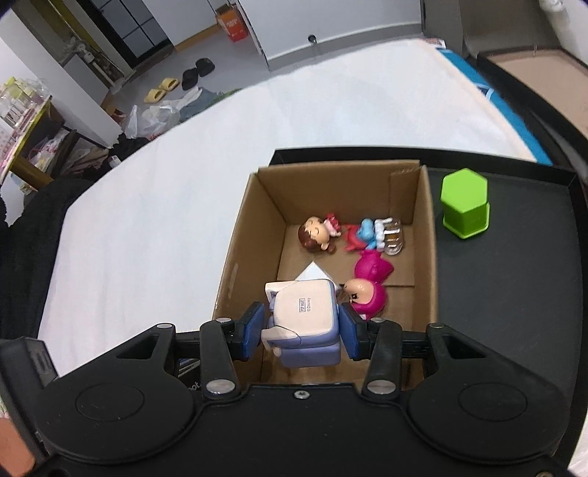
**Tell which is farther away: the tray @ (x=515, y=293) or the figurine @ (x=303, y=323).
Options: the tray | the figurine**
the tray

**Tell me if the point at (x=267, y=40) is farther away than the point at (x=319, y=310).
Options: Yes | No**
Yes

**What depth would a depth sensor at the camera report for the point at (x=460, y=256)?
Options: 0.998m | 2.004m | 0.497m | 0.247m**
0.247m

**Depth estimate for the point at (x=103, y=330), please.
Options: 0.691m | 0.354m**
0.354m

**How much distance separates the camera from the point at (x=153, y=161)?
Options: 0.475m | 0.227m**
0.475m

